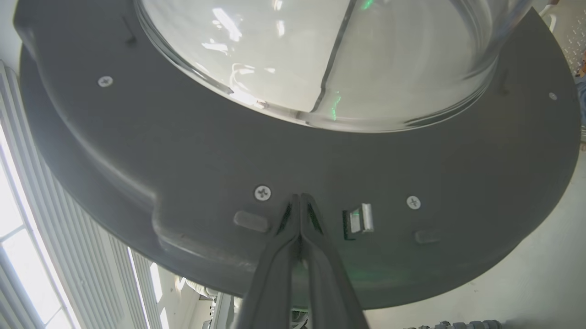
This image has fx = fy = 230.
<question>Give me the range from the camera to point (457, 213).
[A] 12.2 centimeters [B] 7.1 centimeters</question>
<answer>[A]</answer>
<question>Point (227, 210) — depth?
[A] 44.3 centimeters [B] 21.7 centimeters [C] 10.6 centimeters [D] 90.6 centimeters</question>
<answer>[C]</answer>
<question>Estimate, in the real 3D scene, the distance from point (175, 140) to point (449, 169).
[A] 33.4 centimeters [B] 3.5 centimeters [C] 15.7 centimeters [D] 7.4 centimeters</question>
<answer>[C]</answer>
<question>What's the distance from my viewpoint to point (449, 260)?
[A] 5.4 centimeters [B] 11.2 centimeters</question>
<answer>[B]</answer>
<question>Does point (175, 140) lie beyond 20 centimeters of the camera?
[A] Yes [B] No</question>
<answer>[B]</answer>
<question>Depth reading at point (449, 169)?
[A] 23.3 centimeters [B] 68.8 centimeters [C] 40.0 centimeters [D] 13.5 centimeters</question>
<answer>[D]</answer>
